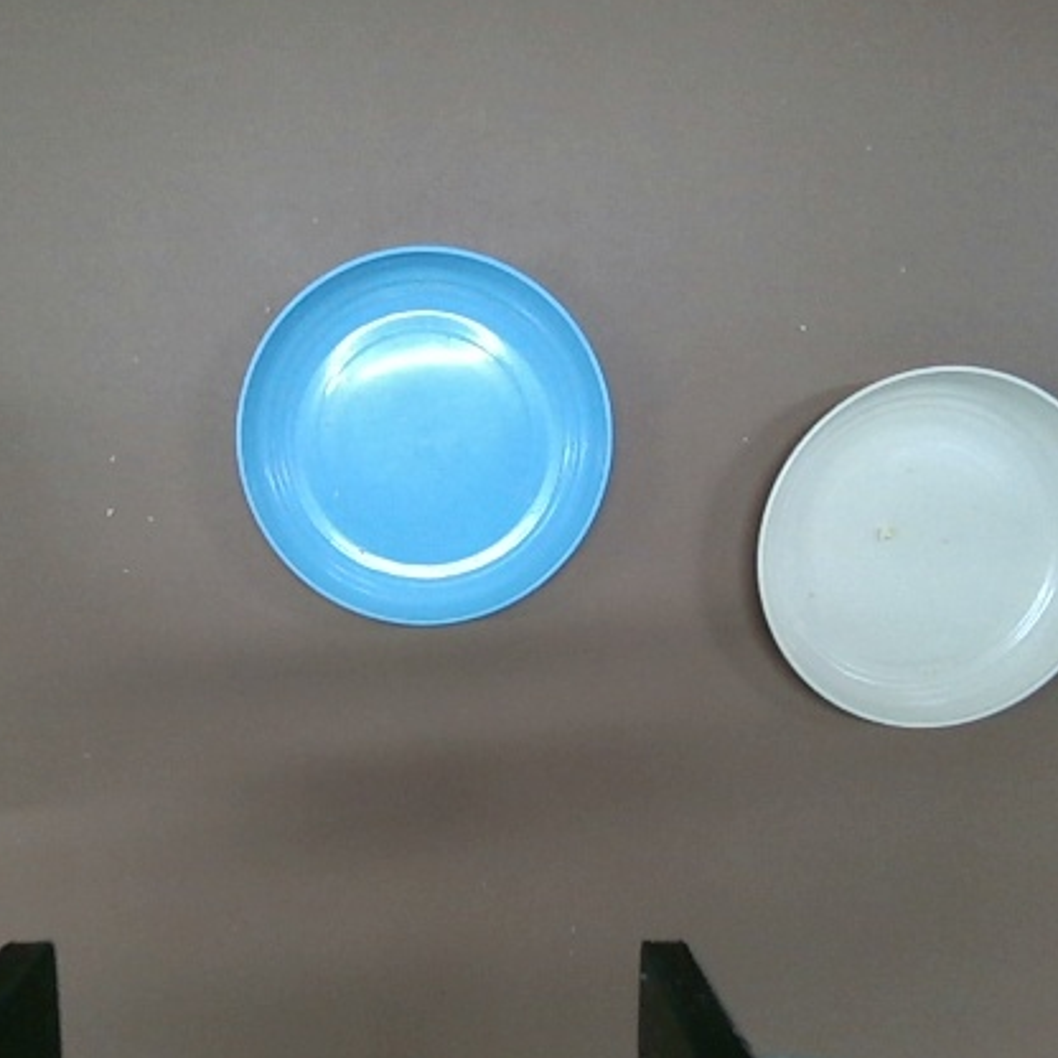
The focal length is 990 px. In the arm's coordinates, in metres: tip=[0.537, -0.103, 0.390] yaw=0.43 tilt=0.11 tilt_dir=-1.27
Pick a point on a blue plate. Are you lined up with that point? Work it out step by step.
Blue plate: pixel (425, 405)
Going straight down, the gripper lands at: (406, 564)
Error right in the image ≈ 0.012 m
Error up in the image ≈ 0.087 m
Image right, in the arm's axes = (cos(yaw), sin(yaw)) = (cos(0.43), sin(0.43)) = (0.909, 0.417)
Image up, in the arm's axes = (-sin(yaw), cos(yaw)) = (-0.417, 0.909)
Move = error right × image right + error up × image up = 0.012 × (0.909, 0.417) + 0.087 × (-0.417, 0.909) = (-0.025, 0.084) m
New position = tip + move = (0.537, -0.103) + (-0.025, 0.084) = (0.512, -0.019) m
Length of the move = √((-0.025)² + 0.084²) = 0.088 m
Lined up (within 0.02 m)? 0.088 ≥ 0.02, so no
